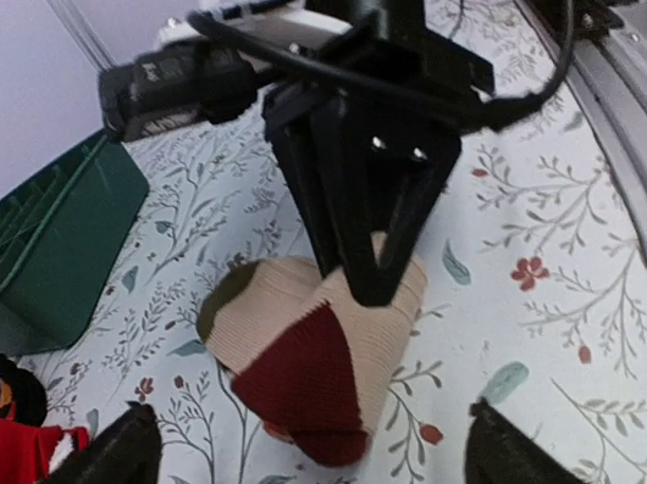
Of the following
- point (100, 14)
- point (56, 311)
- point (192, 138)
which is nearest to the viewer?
point (56, 311)

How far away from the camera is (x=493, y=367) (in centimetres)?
15.8

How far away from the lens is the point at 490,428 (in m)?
0.08

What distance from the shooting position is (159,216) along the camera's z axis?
378 mm

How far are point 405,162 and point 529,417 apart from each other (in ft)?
0.37

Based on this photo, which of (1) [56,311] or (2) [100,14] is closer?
(1) [56,311]

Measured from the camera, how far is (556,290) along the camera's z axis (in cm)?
16.6

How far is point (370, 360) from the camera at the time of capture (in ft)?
0.49

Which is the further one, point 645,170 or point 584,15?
point 584,15

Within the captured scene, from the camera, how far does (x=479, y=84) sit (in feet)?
0.47

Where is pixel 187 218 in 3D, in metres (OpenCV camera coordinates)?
(-0.118, -0.020, 0.348)

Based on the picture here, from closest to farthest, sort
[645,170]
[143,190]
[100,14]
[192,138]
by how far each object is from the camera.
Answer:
[645,170], [143,190], [192,138], [100,14]

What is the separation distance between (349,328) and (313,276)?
6.9 cm

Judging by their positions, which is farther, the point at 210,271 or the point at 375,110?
the point at 210,271

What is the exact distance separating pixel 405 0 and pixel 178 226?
26.5 cm

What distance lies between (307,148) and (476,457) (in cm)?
13.2

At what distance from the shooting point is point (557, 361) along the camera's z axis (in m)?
0.15

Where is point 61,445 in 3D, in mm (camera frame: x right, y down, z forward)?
(-152, 122, 191)

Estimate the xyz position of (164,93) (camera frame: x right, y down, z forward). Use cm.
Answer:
(-5.0, -4.6, 11.8)

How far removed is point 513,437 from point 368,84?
0.330 ft

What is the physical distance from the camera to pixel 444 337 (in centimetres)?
17.8

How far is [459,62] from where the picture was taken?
0.457ft

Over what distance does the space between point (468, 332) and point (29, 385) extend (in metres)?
0.32
